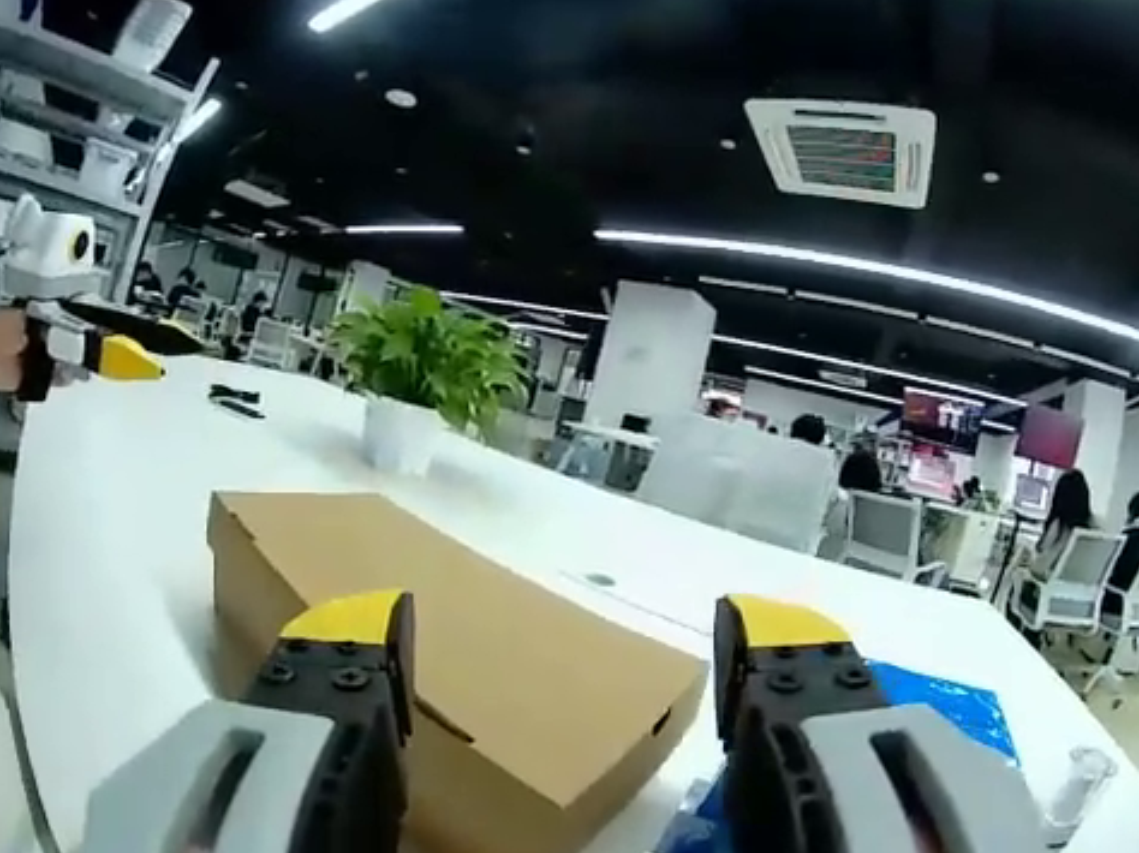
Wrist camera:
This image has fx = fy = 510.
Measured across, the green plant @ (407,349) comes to 175 mm.
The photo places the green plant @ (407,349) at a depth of 812 mm.
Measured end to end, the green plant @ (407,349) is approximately 372 mm.
